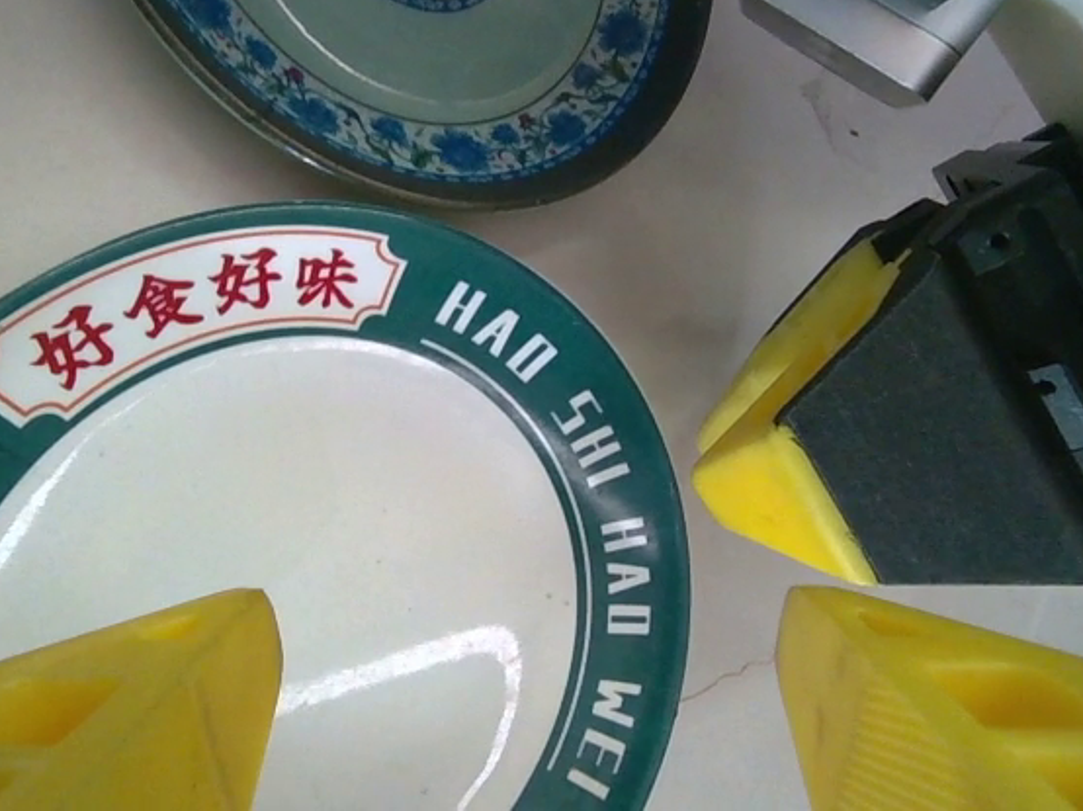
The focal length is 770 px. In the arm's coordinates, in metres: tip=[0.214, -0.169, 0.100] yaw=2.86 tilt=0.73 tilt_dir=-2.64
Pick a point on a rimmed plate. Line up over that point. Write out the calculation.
Rimmed plate: pixel (333, 409)
Where the gripper would land: (322, 522)
Gap right in the image ≈ 0.002 m
Gap up in the image ≈ 0.023 m
Image right, in the arm's axes = (cos(yaw), sin(yaw)) = (cos(2.86), sin(2.86)) = (-0.961, 0.278)
Image up, in the arm's axes = (-sin(yaw), cos(yaw)) = (-0.278, -0.961)
Move = gap right * image right + gap up * image up = 0.002 * (-0.961, 0.278) + 0.023 * (-0.278, -0.961) = (-0.008, -0.022) m
Goal = tip + move = (0.214, -0.169) + (-0.008, -0.022) = (0.206, -0.191) m
Length of the move = sqrt((-0.008)^2 + (-0.022)^2) = 0.023 m
Already lined up (within 0.02 m)? 0.023 >= 0.02, so no
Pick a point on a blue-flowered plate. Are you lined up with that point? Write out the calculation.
Blue-flowered plate: pixel (442, 38)
Where the gripper would land: (322, 522)
Gap right in the image ≈ 0.027 m
Gap up in the image ≈ 0.108 m
Image right, in the arm's axes = (cos(yaw), sin(yaw)) = (cos(2.86), sin(2.86)) = (-0.961, 0.278)
Image up, in the arm's axes = (-sin(yaw), cos(yaw)) = (-0.278, -0.961)
Move = gap right * image right + gap up * image up = 0.027 * (-0.961, 0.278) + 0.108 * (-0.278, -0.961) = (-0.056, -0.096) m
Goal = tip + move = (0.214, -0.169) + (-0.056, -0.096) = (0.158, -0.265) m
Length of the move = sqrt((-0.056)^2 + (-0.096)^2) = 0.111 m
Lined up (within 0.02 m)? 0.111 >= 0.02, so no
